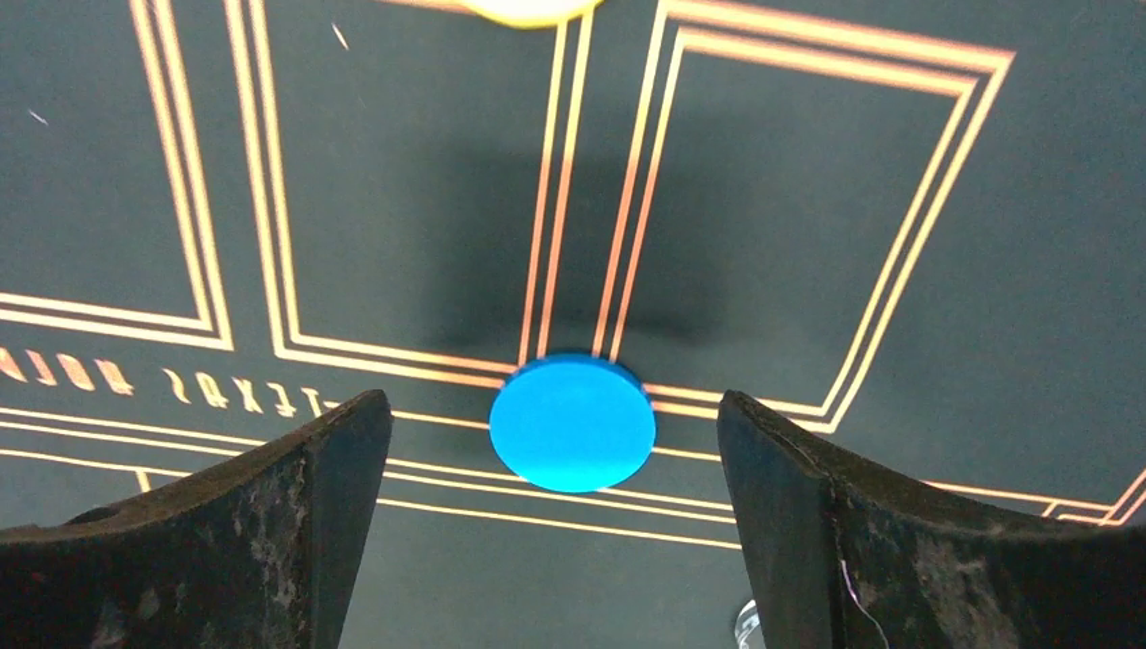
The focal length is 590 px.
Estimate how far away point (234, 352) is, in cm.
17.3
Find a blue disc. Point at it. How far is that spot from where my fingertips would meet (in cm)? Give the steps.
Where the fingertips would meet: pixel (555, 403), depth: about 14.9 cm
Blue disc: pixel (570, 415), depth: about 17.5 cm
Forward = object depth - fingertip depth = 17.5 - 14.9 = 2.6 cm
Right of the fingertips: about 0.4 cm
Down from the fingertips: about 0.7 cm
Straight-line distance = sqrt(forward^2 + right^2 + down^2) = sqrt(2.6^2 + 0.4^2 + 0.7^2) = 2.7 cm
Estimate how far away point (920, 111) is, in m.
0.133
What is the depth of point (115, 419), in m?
0.188
